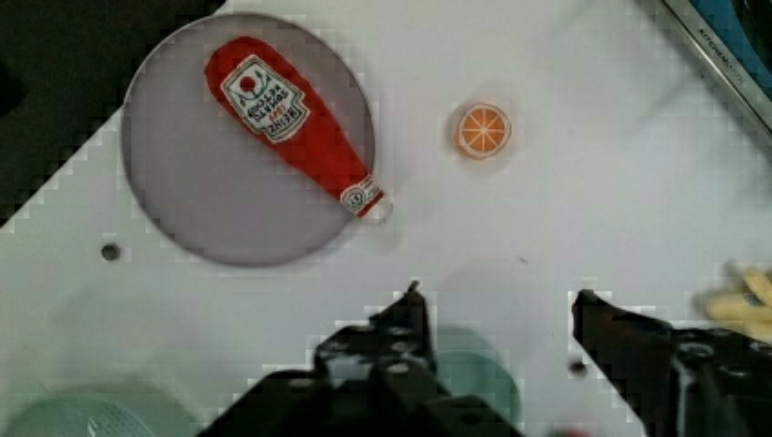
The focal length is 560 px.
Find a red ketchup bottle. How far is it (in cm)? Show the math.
Position in the image: (290, 121)
Edge pixels: (219, 47), (387, 215)
Size in pixels = √((387 - 219)² + (215 - 47)²) = 238 px
Real size ≈ 22.1 cm
Distance = focal length × real size / size in pixels = 560 × 22.1 / 238 = 52.0 cm
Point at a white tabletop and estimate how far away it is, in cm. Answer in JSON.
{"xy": [563, 210], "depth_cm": 57.5}
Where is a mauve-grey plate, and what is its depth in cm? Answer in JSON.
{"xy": [192, 210], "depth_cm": 54.6}
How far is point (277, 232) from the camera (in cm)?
55.8
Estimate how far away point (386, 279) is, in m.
0.57
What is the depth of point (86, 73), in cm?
112.6
